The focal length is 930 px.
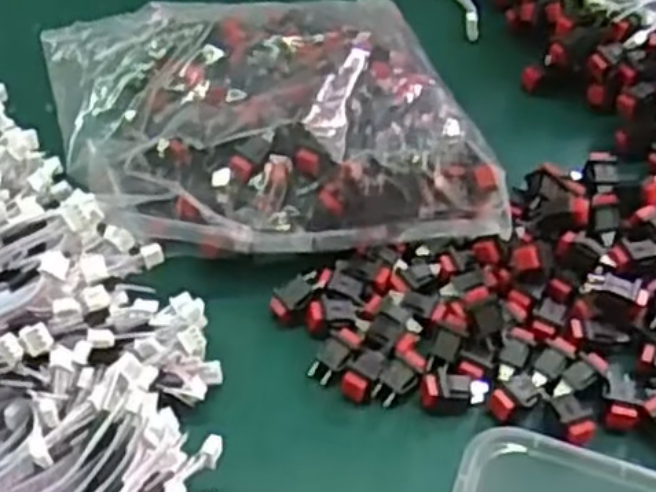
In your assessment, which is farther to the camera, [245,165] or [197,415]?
[245,165]

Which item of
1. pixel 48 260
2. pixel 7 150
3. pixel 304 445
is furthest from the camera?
pixel 7 150

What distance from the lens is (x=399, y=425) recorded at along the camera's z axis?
0.379 metres

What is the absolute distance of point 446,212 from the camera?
42.4 centimetres

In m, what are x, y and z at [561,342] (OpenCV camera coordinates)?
(0.097, 0.040, 0.394)

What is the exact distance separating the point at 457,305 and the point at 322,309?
5.8 cm

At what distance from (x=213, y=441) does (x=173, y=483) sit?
0.097 feet

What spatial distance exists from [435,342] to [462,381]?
0.021 m

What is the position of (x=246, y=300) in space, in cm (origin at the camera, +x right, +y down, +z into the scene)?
(-3.6, 2.4, 41.0)

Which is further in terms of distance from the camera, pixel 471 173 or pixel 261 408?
pixel 471 173

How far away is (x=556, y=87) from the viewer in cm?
51.8

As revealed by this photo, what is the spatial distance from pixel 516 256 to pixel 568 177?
0.231 feet

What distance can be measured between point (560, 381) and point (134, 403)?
0.173m

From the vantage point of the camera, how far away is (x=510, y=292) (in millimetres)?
412

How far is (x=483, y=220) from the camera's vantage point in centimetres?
42.3

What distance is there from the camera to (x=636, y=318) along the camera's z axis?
0.401 meters

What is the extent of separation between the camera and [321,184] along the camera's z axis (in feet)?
1.335

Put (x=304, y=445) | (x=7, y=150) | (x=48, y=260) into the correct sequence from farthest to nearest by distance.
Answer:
(x=7, y=150), (x=304, y=445), (x=48, y=260)

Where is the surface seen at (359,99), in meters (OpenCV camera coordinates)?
(0.014, -0.067, 0.426)

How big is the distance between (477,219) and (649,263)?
0.076 m

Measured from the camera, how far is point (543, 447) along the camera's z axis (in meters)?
0.334

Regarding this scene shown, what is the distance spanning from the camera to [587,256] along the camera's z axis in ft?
1.364
